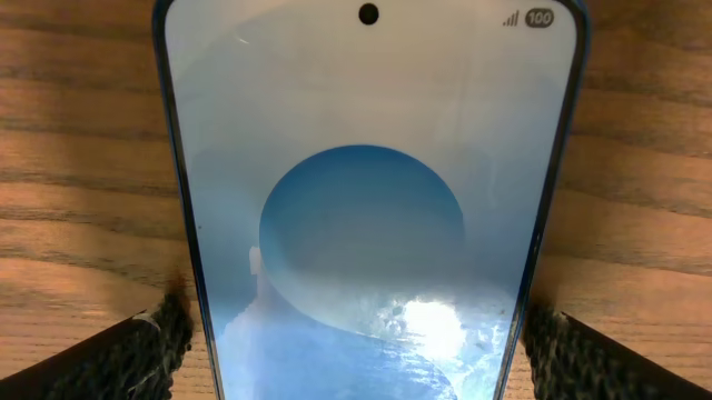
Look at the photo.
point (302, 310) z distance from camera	3.3 inches
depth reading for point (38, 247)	3.5 inches
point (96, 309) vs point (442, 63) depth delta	1.3 inches
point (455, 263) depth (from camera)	3.1 inches
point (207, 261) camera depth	3.1 inches
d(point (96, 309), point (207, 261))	1.7 inches
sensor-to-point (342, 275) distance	3.1 inches
